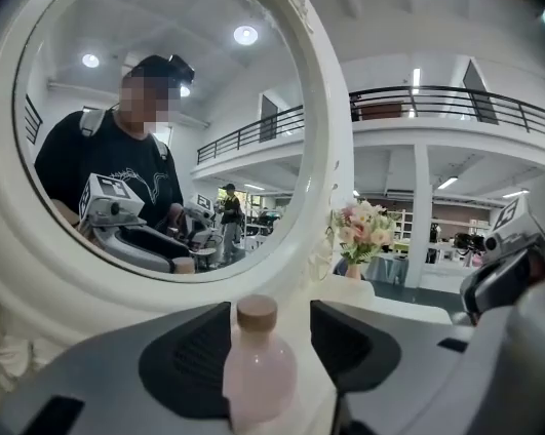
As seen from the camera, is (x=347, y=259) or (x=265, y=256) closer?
(x=265, y=256)

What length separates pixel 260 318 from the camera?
3.59 inches

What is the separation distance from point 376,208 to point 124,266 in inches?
19.81

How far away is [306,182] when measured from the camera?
326 mm

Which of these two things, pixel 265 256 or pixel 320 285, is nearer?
pixel 265 256

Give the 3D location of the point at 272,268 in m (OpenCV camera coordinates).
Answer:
(0.000, 0.067, 0.198)

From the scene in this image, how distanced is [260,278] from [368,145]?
3.164 m

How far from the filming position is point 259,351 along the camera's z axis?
9.4 cm

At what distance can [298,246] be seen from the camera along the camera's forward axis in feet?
0.800

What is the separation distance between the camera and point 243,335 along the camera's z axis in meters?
0.096

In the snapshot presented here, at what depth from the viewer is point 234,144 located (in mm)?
4381

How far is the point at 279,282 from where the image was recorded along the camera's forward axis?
19.0 cm

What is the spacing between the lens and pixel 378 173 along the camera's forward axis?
3731 mm

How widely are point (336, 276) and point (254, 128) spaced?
4.426 metres

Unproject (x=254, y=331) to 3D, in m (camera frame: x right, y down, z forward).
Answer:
(-0.013, 0.080, 0.091)

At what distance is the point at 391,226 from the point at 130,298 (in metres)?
0.478

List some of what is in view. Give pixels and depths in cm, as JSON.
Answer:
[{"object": "small pink bottle", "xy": [258, 371], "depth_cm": 8.6}]

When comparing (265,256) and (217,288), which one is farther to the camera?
(265,256)
